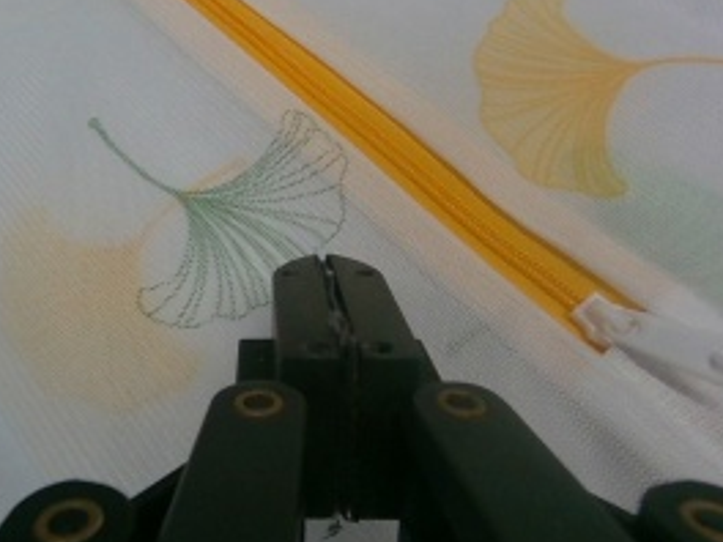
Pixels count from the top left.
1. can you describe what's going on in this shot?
a black gripper is pointed at a pale, finely woven fabric printed with ginkgo leaves in yellow and green. a yellow zipper with a white pull runs diagonally across the fabric.
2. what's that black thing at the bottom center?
a robot gripper
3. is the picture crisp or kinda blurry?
a bit soft and grainy
4. Would you say the zipper at (379, 138) is behind the surface at (261, 390), depth-wise, from the camera's view? Answer yes or no.
yes
